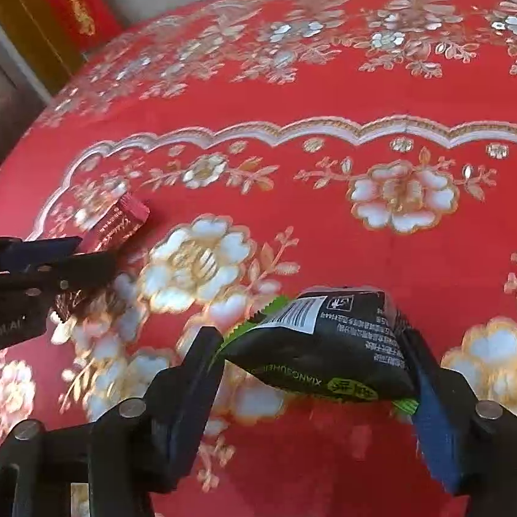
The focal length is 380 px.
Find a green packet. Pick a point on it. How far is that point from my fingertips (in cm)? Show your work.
Where the fingertips would meet: at (311, 351), depth ~ 12.9 cm
Green packet: at (328, 342), depth ~ 9.8 cm
Forward = object depth - fingertip depth = 9.8 - 12.9 = -3.1 cm
Right of the fingertips ~ 0.4 cm
Down from the fingertips ~ -1.1 cm
Distance = sqrt(forward**2 + right**2 + down**2) = sqrt((-3.1)**2 + 0.4**2 + (-1.1)**2) = 3.3 cm
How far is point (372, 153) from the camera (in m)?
0.19
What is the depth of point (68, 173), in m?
0.28
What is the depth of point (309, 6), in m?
0.33
